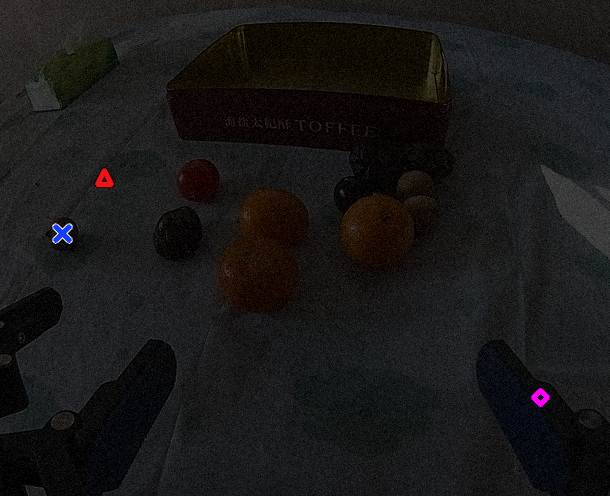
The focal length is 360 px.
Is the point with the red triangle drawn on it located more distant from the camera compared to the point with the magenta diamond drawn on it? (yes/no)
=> Yes.
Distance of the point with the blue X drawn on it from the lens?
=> The distance from the camera to the point with the blue X drawn on it is 220 mm.
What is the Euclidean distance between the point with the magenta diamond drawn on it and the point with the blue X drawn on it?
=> Between the point with the magenta diamond drawn on it and the point with the blue X drawn on it, the distance is 284 mm.
